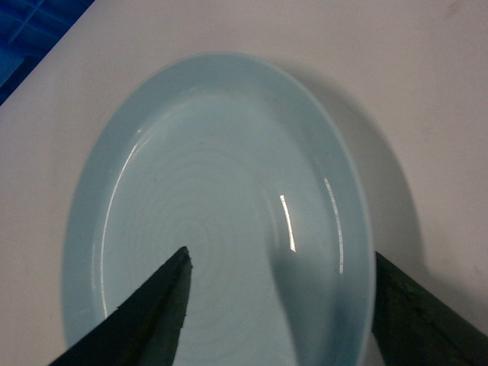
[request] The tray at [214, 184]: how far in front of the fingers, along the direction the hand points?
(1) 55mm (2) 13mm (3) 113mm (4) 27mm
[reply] (1) 55mm
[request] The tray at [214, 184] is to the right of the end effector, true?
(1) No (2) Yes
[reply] (1) No
